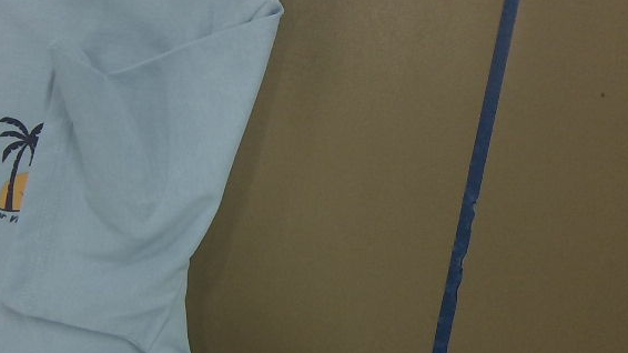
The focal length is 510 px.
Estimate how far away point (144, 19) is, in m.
0.333
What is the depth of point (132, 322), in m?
0.322
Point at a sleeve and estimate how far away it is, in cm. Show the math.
Location: (138, 145)
Opposite edges: (45, 119), (226, 179)
Size in the image = √((226 - 45)² + (179 - 119)²) = 191 px
Actual size ≈ 12.3 cm
Depth = focal length × actual size / size in the image = 510 × 12.3 / 191 = 32.8 cm
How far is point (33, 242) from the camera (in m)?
0.327
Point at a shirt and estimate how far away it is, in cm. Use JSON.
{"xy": [95, 56], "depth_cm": 33.2}
